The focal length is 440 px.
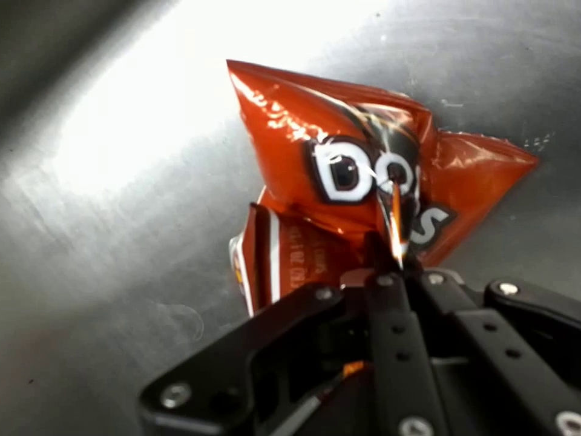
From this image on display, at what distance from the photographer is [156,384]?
0.297ft

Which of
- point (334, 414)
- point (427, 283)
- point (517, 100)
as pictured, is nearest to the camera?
point (334, 414)

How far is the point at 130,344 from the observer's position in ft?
0.773

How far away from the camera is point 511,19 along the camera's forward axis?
6.79 inches

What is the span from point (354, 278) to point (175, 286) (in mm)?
121

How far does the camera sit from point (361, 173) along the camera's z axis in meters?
0.143

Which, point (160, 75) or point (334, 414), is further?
point (160, 75)

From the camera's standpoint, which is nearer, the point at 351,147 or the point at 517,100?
the point at 351,147

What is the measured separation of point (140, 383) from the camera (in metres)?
0.237

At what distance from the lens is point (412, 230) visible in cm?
15.2

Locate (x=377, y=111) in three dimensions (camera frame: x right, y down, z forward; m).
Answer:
(0.028, -0.034, 0.142)

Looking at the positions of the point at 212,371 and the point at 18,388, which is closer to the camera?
the point at 212,371

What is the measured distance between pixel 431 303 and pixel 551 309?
0.029 m

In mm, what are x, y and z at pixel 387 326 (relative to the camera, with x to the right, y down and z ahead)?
(22, 24, 99)

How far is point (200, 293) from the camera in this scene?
8.97 inches

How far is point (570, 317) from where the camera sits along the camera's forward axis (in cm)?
10.6

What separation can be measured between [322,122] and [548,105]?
0.101 metres

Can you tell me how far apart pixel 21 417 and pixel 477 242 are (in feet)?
0.804

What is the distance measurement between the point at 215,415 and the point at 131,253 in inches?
6.21

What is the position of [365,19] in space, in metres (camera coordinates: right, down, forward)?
(0.031, -0.083, 0.184)

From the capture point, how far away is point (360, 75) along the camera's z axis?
0.188 m

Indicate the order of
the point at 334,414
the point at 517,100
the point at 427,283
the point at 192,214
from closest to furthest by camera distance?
the point at 334,414 < the point at 427,283 < the point at 517,100 < the point at 192,214

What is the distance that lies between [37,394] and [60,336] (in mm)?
34
